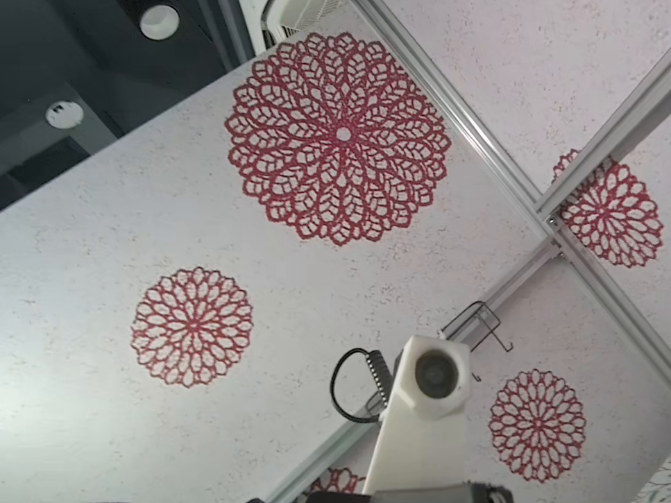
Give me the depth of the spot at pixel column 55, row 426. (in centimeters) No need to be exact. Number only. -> 75
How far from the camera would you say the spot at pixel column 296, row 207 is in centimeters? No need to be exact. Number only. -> 82
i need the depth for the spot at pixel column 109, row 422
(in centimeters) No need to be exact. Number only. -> 74
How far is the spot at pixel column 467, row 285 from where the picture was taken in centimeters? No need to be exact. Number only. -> 77
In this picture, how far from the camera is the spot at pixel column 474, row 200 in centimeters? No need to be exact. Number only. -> 81
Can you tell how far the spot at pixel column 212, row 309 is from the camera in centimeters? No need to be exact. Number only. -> 78
